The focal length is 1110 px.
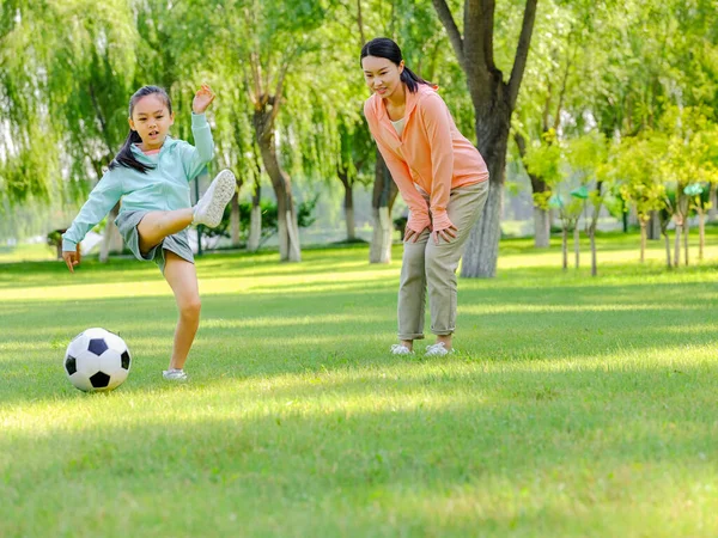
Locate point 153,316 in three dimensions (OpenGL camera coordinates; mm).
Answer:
(-2668, -614, -14414)

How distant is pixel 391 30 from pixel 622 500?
23.9m

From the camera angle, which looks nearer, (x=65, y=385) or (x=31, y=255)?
(x=65, y=385)

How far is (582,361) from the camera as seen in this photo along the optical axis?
6992mm

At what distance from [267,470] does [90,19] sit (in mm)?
30124

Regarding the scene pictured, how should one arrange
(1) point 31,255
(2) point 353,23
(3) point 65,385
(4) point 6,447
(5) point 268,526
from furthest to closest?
(1) point 31,255
(2) point 353,23
(3) point 65,385
(4) point 6,447
(5) point 268,526

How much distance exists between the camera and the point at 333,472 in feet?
12.9

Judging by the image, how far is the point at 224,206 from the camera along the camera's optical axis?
6.44 meters

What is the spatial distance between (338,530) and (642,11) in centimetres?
2098

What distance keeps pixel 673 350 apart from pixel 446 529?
469 cm

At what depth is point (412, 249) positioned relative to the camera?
25.3 feet

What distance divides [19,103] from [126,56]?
12.1 feet

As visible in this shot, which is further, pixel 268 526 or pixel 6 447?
pixel 6 447

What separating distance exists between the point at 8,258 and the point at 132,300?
1973 inches

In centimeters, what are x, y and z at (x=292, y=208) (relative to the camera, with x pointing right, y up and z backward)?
(-211, 192, -3525)

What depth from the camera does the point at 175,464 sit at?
4.18m

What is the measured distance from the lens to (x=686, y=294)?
14.3 m

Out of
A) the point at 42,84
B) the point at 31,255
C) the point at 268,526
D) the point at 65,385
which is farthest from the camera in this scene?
the point at 31,255

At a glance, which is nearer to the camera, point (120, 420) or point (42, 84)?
point (120, 420)

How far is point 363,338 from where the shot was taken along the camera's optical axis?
9.59m

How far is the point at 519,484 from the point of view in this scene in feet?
12.0

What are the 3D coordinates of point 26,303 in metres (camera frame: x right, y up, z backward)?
(-5.92, -0.61, -19.78)

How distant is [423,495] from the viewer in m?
3.55
